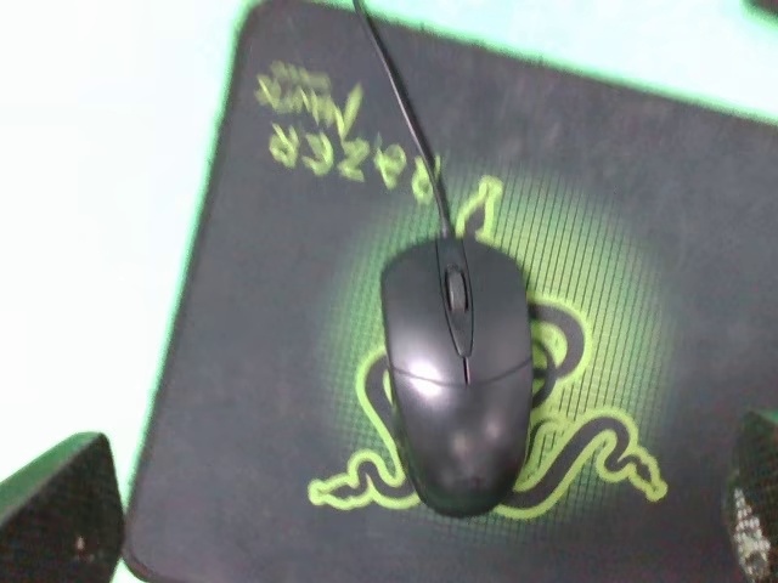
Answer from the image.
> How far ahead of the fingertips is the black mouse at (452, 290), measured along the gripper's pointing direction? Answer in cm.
Approx. 16.4 centimeters
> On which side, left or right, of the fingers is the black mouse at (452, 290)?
Right
